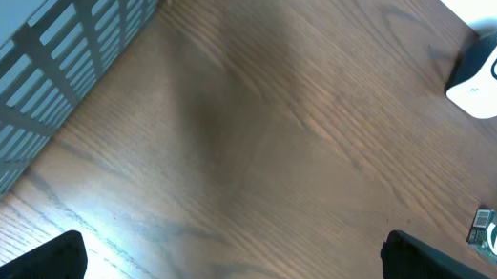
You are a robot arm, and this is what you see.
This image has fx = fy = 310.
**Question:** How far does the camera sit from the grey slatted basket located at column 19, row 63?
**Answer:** 16.7 centimetres

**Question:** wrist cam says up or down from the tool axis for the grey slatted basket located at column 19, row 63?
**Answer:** up

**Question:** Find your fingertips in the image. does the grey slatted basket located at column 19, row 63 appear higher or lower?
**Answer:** higher

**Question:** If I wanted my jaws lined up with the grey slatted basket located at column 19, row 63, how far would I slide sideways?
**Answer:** left: 11.5 centimetres

